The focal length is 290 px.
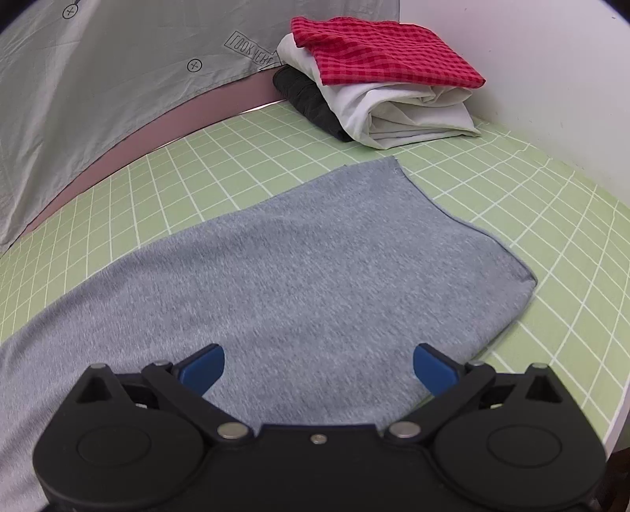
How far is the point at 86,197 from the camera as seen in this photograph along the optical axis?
1.204 feet

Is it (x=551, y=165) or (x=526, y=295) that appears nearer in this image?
(x=526, y=295)

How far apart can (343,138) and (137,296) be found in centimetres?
31.2

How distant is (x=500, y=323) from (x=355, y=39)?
0.378 metres

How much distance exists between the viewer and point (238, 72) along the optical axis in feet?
1.467

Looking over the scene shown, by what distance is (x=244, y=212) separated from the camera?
255 mm

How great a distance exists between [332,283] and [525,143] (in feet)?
1.417

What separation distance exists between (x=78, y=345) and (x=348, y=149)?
0.375 meters

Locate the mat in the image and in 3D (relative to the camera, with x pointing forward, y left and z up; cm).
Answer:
(551, 221), at (25.3, -26.0, 5.9)

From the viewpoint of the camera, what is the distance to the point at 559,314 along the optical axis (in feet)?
0.599

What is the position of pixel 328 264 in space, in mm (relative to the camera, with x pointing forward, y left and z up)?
(225, -5, 6)

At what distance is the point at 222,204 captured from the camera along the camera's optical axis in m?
0.298

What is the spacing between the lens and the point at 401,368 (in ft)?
0.537

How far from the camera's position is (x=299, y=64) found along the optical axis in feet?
1.264

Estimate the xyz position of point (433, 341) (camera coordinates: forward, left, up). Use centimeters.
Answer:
(16.8, -6.9, -4.2)

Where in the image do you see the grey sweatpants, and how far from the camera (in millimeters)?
(315, 276), 219 millimeters

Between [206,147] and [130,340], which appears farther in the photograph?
[206,147]

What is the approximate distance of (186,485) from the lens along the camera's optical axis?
3.7 cm
